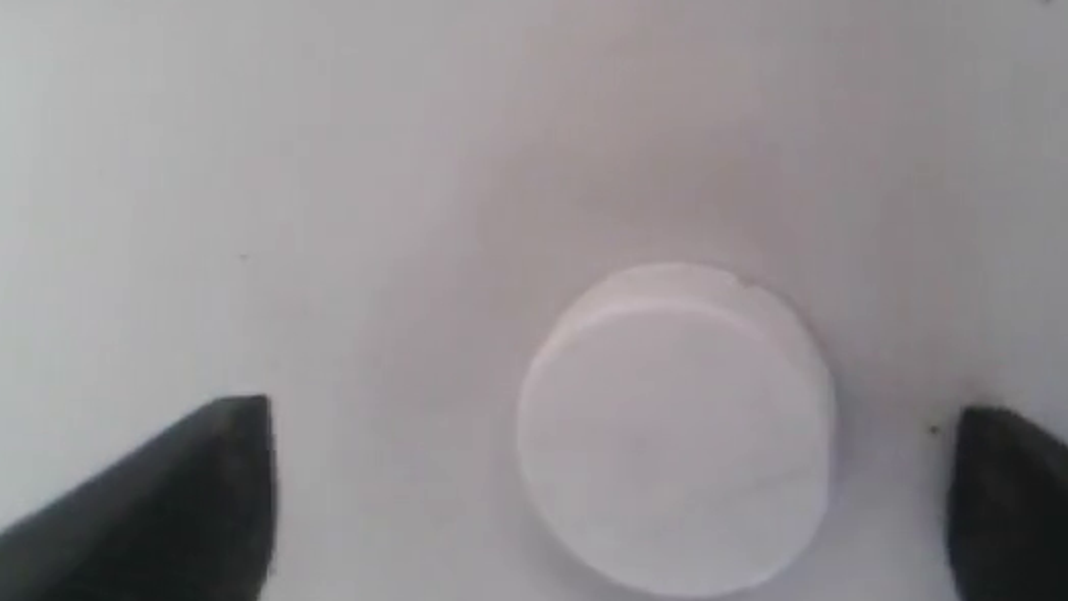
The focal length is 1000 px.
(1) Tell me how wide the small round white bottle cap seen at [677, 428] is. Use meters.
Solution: 0.038
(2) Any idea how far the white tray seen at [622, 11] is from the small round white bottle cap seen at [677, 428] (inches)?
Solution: 2.0
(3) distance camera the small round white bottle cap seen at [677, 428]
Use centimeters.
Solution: 12.2
